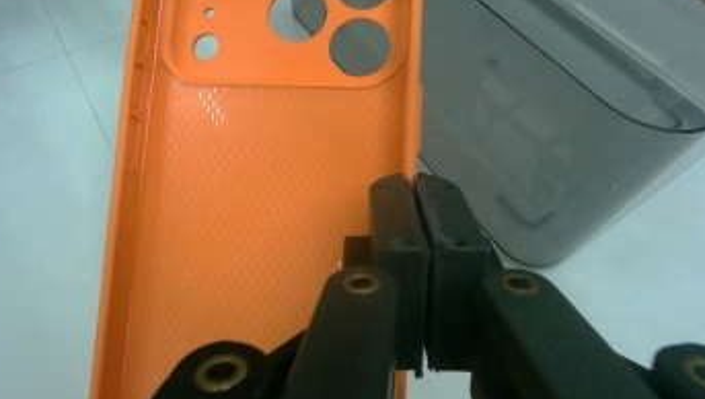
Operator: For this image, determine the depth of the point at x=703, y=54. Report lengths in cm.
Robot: ~27.7 cm
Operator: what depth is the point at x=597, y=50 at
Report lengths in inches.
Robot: ~10.9 in
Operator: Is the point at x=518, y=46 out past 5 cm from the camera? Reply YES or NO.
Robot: YES
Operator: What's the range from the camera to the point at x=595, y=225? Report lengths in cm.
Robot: ~16.1 cm
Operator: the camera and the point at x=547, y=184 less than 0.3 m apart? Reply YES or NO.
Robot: YES
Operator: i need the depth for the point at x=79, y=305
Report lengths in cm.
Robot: ~18.5 cm
